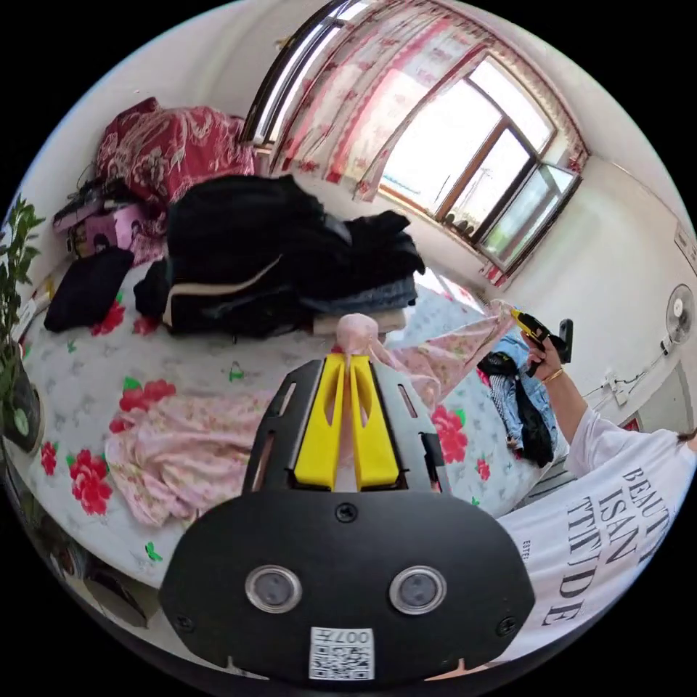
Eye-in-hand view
Out of point (427, 311) and point (293, 308), which one is the farther away?
point (427, 311)
Does the camera see point (175, 429) from a shorter distance than point (268, 323)?
yes
Between point (427, 311) and point (268, 323), what's the distance? No need to be exact.
0.84 meters
ok so point (167, 375) and point (185, 256), which one is further away from the camera in this shot
point (167, 375)
Depth estimate for point (303, 253), please. No need to be exact.
0.38 meters
What's the 3D distance point (293, 308) to point (185, 256)? No need to be exact.
0.28 meters
